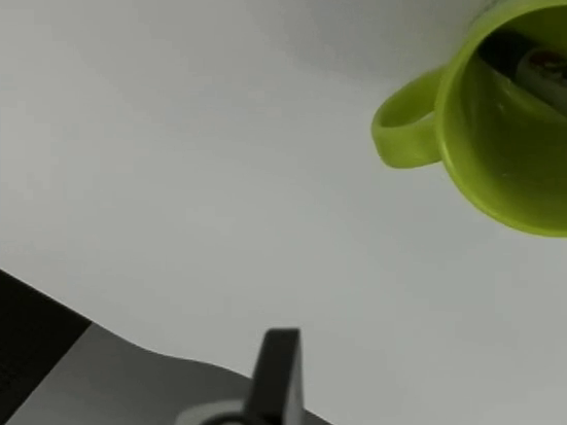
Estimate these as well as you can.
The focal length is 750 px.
Q: how far apart the looped handle near (411, 147) and the point at (174, 271)
Report lengths in centimeters.
A: 23.0 centimetres
